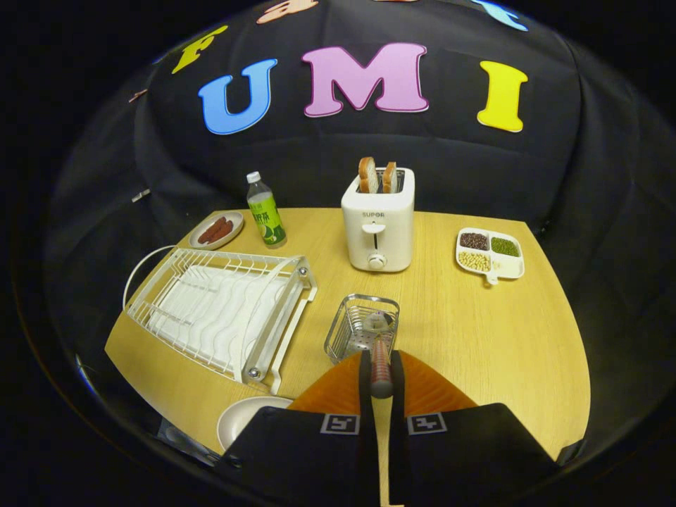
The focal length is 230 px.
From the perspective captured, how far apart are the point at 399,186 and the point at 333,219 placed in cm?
25.7

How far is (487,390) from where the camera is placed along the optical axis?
7.78 inches

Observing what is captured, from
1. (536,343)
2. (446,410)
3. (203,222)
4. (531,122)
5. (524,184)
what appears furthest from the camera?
(203,222)

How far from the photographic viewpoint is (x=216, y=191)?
0.793 m

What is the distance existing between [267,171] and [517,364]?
2.749 ft

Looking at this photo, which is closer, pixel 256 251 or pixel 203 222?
pixel 256 251

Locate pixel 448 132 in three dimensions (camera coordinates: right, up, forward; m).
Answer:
(0.280, 0.389, 0.494)

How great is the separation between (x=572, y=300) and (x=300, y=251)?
0.887 metres

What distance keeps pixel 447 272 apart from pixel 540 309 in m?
0.196

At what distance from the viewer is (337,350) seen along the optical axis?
0.860ft

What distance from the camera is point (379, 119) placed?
1.694ft

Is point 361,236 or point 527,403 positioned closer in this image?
point 527,403

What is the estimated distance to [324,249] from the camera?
0.509m

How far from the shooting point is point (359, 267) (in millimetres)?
428

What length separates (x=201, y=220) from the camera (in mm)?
906

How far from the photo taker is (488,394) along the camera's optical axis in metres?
0.192

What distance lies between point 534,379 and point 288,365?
358 millimetres

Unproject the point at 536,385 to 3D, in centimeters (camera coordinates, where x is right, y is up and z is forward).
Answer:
(25.6, -20.9, 17.1)

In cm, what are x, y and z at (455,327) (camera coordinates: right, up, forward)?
(17.0, -12.8, 29.4)

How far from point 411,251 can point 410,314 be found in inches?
5.25

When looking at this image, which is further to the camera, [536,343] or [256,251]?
[256,251]

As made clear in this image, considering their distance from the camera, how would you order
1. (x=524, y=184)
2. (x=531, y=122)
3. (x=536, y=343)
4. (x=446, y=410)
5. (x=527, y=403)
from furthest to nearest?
(x=524, y=184), (x=531, y=122), (x=536, y=343), (x=527, y=403), (x=446, y=410)

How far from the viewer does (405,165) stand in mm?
599
